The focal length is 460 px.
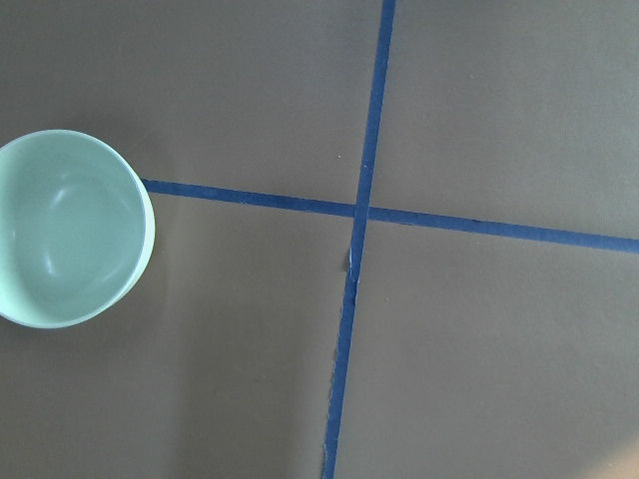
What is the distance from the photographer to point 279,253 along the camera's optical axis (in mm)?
360

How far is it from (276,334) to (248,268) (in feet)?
0.182

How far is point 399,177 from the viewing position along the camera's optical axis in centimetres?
36.0

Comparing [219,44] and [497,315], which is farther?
[219,44]

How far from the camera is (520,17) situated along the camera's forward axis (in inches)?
14.35

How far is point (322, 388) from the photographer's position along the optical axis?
0.351m

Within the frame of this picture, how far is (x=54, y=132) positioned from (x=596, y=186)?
39.7 centimetres

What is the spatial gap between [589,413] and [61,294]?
1.329ft

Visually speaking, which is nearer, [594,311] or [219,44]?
[594,311]

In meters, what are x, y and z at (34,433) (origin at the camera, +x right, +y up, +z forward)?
(-0.223, -0.153, 0.358)

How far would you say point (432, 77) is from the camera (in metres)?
0.365

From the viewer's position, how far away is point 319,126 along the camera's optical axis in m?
0.366

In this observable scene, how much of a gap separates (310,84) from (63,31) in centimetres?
21.2

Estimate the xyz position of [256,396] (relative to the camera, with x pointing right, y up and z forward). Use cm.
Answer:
(-4.9, -12.1, 35.3)

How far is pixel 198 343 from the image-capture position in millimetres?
358

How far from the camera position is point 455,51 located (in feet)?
1.198

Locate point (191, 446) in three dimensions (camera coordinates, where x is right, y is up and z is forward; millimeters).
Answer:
(-99, -159, 352)

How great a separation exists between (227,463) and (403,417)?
138 millimetres

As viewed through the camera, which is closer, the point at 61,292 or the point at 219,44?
the point at 61,292

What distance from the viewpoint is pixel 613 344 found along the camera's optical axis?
34.3 centimetres

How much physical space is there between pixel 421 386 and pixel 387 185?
0.511 feet
